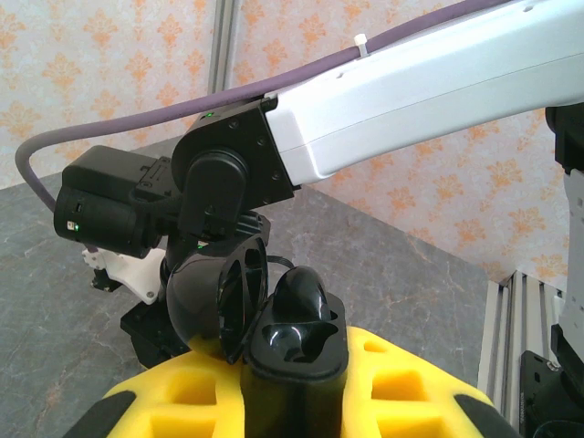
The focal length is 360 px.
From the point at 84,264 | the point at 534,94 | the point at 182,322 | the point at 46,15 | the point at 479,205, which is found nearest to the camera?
the point at 182,322

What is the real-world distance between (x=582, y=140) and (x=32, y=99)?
0.66 metres

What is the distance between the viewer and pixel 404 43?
0.618 ft

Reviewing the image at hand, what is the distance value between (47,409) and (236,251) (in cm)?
34.7

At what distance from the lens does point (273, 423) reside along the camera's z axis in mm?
65

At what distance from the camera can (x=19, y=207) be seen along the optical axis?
514 millimetres

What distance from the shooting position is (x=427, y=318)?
1.676ft

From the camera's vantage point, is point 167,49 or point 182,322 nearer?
point 182,322

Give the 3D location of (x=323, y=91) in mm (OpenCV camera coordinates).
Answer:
(19, -67, 188)

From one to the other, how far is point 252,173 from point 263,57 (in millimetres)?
647

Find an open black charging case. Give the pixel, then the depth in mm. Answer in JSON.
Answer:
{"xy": [293, 346], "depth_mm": 76}

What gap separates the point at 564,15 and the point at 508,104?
4.2 cm

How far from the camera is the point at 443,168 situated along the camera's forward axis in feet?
2.18

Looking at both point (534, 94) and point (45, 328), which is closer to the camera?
point (534, 94)

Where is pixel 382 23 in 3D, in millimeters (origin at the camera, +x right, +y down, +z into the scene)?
(167, -344, 624)

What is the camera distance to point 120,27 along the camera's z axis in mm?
596

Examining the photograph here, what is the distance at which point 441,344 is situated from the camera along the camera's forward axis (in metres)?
0.47

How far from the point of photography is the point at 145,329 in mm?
286
